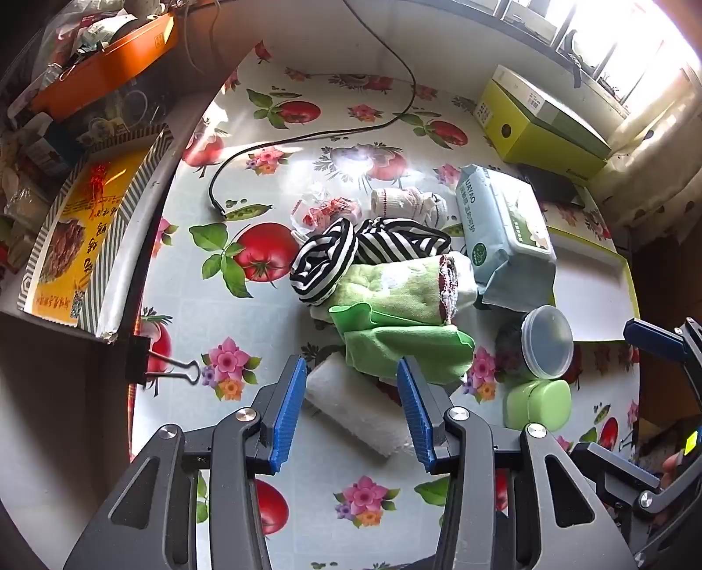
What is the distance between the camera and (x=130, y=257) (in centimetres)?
25.4

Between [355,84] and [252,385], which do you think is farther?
[355,84]

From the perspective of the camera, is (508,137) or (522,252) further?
(508,137)

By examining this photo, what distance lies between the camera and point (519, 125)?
0.301m

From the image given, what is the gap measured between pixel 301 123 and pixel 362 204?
179 mm

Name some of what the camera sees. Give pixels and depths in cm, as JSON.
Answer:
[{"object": "rolled white towel", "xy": [356, 408], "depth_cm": 20.2}, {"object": "overlapping green cloth", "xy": [404, 347], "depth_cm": 18.1}]

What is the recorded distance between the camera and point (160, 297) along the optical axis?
9.19 inches

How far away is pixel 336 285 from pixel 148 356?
0.677 feet

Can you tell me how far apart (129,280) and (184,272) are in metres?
0.097

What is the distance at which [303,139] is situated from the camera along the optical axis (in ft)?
1.065

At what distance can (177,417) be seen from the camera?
19.9 cm

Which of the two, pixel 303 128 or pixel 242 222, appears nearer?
pixel 242 222

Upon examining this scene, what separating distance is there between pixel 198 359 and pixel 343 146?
31.3 centimetres

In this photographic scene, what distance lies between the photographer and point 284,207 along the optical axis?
0.282 metres

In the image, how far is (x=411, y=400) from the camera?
0.095 metres

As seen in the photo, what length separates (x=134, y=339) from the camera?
216 mm

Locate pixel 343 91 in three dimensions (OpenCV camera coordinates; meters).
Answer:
(-0.010, -0.361, 0.382)

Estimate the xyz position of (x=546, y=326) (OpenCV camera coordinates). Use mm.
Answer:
(185, 30, 203)
